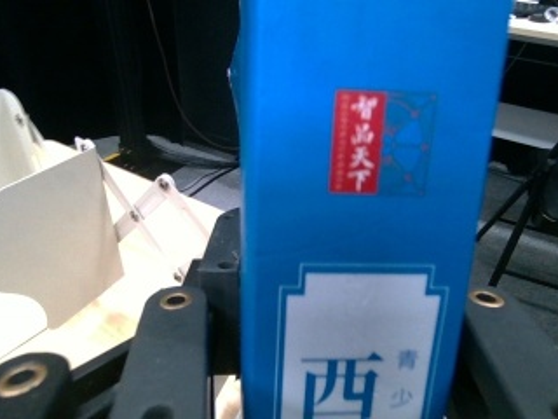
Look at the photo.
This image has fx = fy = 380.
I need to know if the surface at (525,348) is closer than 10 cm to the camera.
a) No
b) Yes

b

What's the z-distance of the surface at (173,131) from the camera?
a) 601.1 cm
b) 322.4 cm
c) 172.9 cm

c

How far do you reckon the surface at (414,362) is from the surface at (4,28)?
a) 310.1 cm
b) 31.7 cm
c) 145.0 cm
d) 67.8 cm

c

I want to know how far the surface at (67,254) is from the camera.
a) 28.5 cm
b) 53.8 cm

a

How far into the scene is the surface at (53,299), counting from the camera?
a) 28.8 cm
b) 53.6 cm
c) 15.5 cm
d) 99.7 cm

a

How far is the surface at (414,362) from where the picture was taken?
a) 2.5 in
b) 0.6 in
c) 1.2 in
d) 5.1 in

a

